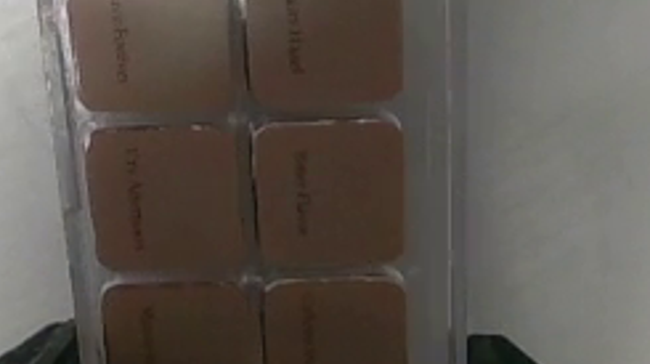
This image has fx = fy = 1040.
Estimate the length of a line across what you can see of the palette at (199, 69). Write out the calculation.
Actual span ≈ 5.0 cm
Edges: (48, 70), (459, 69)
Apparent span = √((459 - 48)² + (70 - 69)²) = 411 px
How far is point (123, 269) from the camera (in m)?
0.13
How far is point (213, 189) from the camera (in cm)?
12.6
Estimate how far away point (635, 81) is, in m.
0.14
